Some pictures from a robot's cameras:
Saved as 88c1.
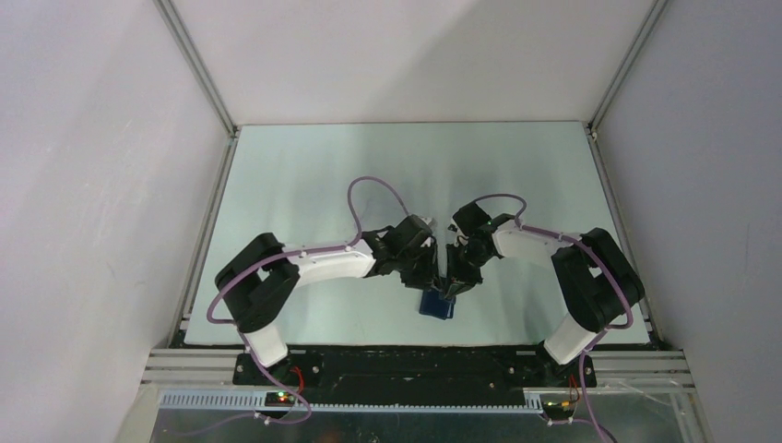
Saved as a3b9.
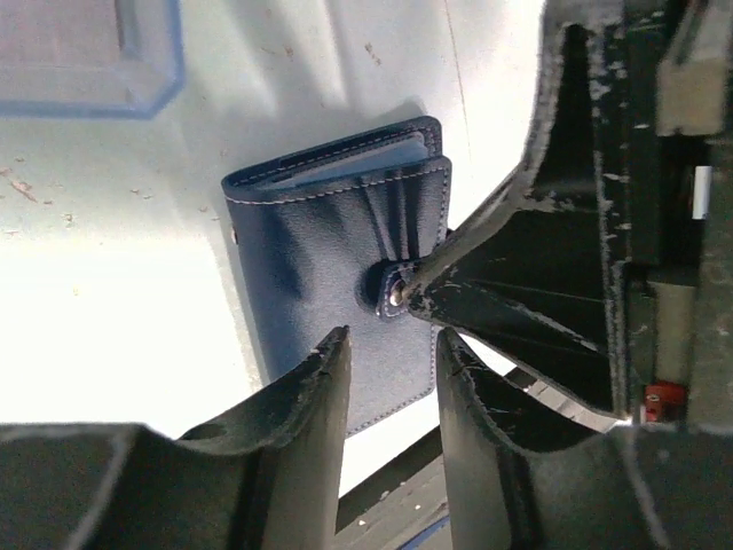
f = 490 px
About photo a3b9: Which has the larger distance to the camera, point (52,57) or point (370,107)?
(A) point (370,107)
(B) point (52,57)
A
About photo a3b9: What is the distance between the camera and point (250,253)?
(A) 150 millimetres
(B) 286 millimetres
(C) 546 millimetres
A
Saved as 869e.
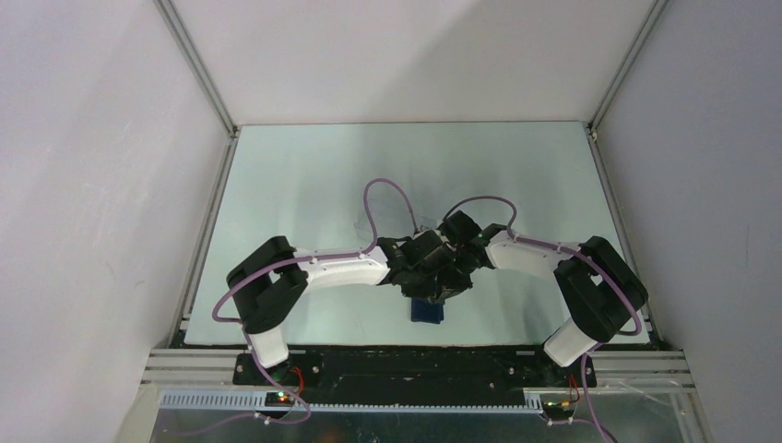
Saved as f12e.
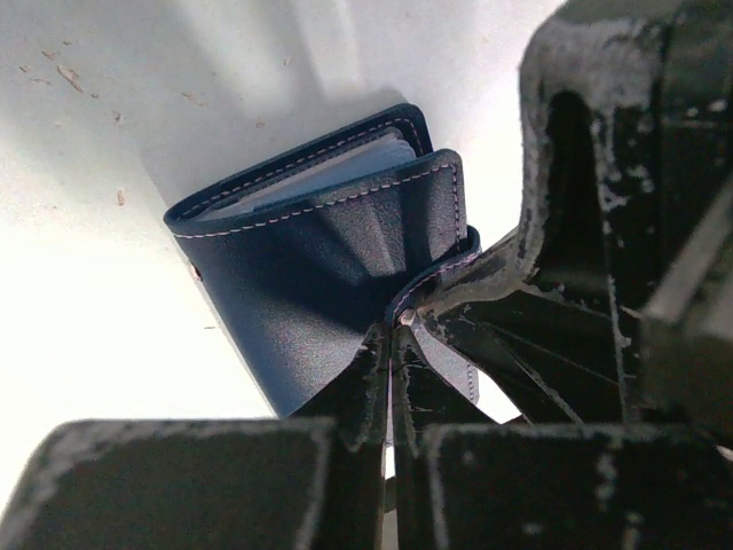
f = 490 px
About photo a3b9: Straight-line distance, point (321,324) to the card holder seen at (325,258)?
25 millimetres
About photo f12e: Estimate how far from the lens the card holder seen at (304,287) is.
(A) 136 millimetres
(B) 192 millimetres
A
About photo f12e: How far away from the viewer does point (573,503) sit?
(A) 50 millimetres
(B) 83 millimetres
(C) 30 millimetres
C
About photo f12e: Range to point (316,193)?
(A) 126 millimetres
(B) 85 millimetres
A
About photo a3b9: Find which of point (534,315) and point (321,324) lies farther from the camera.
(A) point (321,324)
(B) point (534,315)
A
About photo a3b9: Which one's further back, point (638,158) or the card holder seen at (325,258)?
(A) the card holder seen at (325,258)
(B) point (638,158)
A
